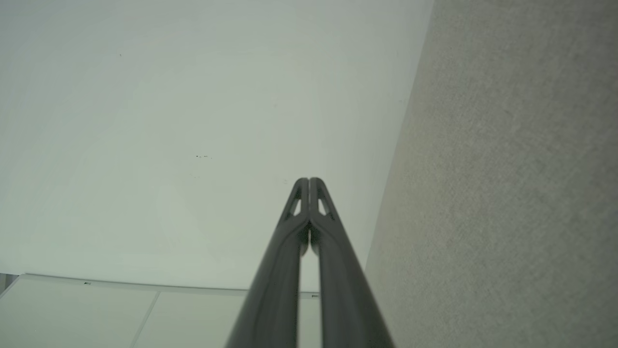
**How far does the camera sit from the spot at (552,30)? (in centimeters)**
12.5 cm.

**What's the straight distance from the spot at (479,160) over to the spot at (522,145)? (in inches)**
1.5 in.

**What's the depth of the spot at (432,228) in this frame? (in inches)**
9.7 in.

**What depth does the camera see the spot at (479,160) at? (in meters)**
0.182 m.

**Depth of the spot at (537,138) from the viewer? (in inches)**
5.3 in.

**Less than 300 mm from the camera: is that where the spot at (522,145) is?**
Yep.

